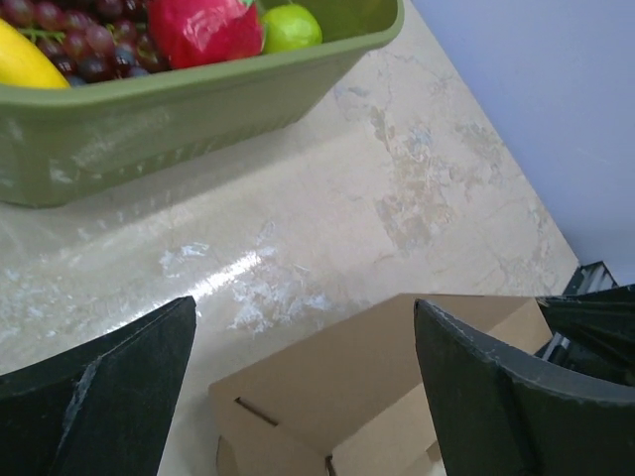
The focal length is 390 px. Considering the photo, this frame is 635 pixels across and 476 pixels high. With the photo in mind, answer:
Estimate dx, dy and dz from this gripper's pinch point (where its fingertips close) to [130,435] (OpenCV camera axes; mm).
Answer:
(-41, 25, -52)

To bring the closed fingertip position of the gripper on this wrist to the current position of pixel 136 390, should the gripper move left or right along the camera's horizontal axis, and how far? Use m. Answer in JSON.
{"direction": "left", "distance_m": 0.041}

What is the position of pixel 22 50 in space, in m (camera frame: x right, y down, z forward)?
(-0.163, -0.103, 0.207)

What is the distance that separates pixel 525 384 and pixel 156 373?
96 mm

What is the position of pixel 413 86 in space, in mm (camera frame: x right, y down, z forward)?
(144, -249, 622)

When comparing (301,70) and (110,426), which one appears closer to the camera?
(110,426)

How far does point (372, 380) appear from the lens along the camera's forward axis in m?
0.22

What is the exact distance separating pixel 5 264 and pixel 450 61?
736mm

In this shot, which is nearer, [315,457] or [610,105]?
[315,457]

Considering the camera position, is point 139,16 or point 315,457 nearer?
point 315,457

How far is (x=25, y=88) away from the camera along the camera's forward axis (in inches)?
6.27

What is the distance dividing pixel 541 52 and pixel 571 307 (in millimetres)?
574

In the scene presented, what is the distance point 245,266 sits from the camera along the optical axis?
14.44 inches

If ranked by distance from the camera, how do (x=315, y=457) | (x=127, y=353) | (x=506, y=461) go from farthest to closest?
1. (x=315, y=457)
2. (x=127, y=353)
3. (x=506, y=461)

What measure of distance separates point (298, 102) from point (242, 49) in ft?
0.22

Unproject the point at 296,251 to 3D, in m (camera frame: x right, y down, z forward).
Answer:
(-0.029, 0.011, 0.402)

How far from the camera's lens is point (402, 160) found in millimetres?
544

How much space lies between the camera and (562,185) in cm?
72.4

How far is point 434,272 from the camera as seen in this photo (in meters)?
0.50

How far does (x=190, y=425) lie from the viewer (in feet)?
0.97

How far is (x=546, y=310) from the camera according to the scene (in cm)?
28.5

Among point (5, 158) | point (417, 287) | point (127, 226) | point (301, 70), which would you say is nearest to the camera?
point (5, 158)

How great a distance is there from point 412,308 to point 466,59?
0.60 meters

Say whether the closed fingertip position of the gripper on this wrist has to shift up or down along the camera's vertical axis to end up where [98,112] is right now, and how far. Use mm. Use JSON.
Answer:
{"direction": "up", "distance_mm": 86}

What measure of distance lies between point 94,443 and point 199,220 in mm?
291

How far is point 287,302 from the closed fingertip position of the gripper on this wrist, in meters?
0.23

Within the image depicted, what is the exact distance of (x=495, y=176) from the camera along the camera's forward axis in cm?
66.2
